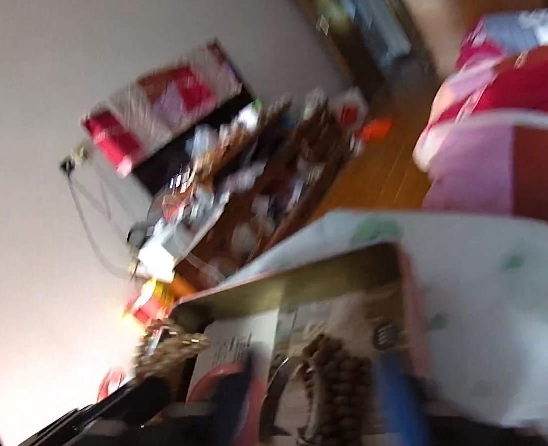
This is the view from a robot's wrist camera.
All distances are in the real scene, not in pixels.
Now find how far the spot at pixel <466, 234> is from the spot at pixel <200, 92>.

Roughly 1652 mm in a straight line.

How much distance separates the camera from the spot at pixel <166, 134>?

Its depth is about 1416 mm.

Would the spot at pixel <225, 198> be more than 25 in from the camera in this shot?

yep

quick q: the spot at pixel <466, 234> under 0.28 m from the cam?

yep

